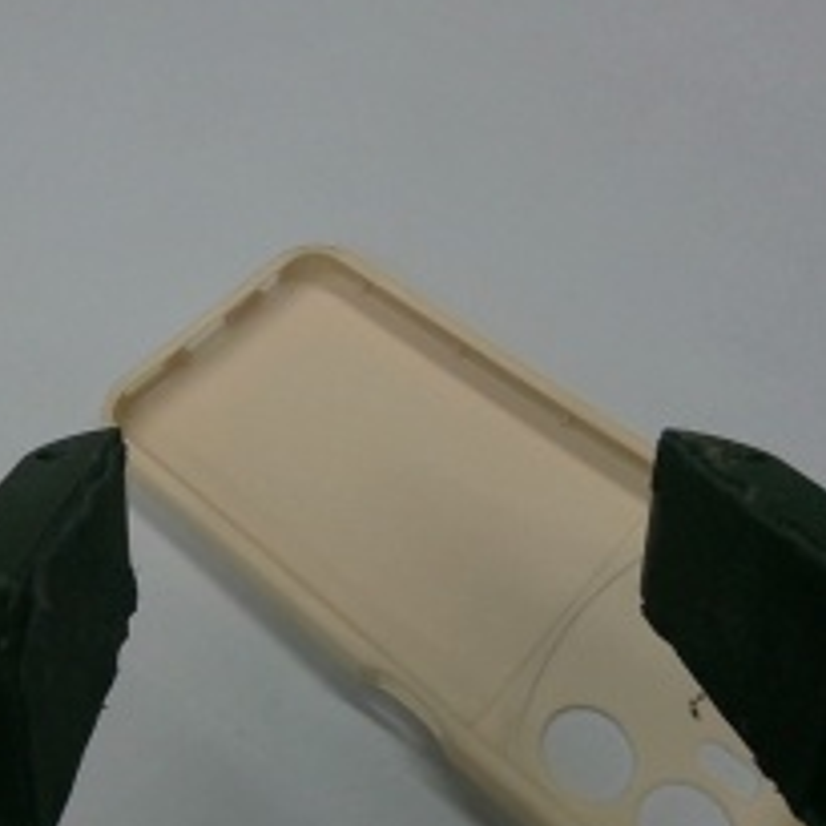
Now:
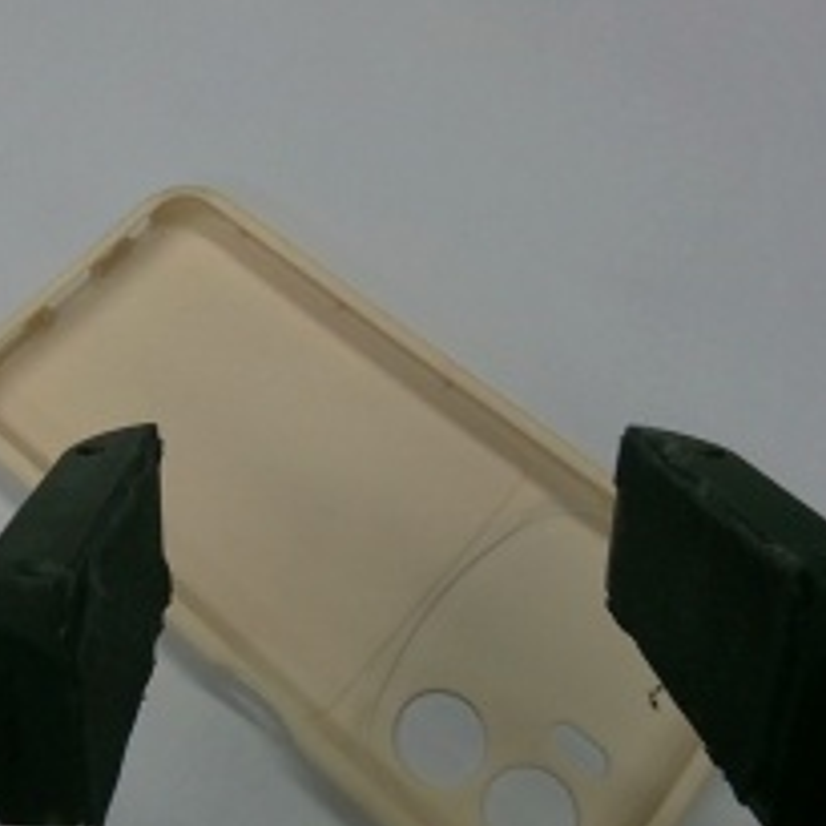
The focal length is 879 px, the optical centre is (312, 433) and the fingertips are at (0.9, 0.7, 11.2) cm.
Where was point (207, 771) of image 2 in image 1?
[352, 783]
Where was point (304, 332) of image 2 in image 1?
[428, 376]
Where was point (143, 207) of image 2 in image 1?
[274, 263]
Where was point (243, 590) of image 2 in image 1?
[384, 608]
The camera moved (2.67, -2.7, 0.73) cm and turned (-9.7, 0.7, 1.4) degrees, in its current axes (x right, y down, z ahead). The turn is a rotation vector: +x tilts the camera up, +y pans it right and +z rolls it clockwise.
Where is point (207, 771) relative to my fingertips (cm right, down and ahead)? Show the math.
Same point in image 1: (352, 783)
Lens distortion: small
Without the rotation = (352, 783) rotated by (9.7, -0.7, -1.4) degrees = (346, 619)
Shift in y = 619 - 771 = -152 px
Pixels from centre = 619 - 433 = 186 px
Depth = (focal length * move down - pixels from centre * move ahead) / shift = (879 * (-2.7) - 186 * 0.73) / (-152) = (-2373.3 - 135.78) / (-152) = -2509.08 / (-152) = 16.5 cm
Right of the camera = (x - centre x) * depth / focal length = (207 - 312) * 16.5 / 879 = -2.0 cm
Down from the camera = (y - centre y) * depth / focal length = (771 - 433) * 16.5 / 879 = 6.3 cm
From the fingertips = (right, down, depth) - fingertips = (-2.0, 6.3, 16.5) - (0.9, 0.7, 11.2) = (-2.9, 5.6, 5.3) cm
Between the fingers? no
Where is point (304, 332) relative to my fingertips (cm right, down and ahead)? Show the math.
Same point in image 1: (428, 376)
Lens distortion: small
Without the rotation = (428, 376) rotated by (9.7, -0.7, -1.4) degrees = (417, 221)
Shift in x = 417 - 304 = 113 px
Pixels from centre = 417 - 312 = 105 px
Depth = (focal length * move right - pixels from centre * move ahead) / shift = (879 * 2.67 - 105 * 0.73) / 113 = (2346.93 - 76.65) / 113 = 2270.28 / 113 = 20.1 cm
Right of the camera = (x - centre x) * depth / focal length = (304 - 312) * 20.1 / 879 = -0.2 cm
Down from the camera = (y - centre y) * depth / focal length = (332 - 433) * 20.1 / 879 = -2.3 cm
From the fingertips = (right, down, depth) - fingertips = (-0.2, -2.3, 20.1) - (0.9, 0.7, 11.2) = (-1.1, -3.0, 8.9) cm
Between the fingers? no
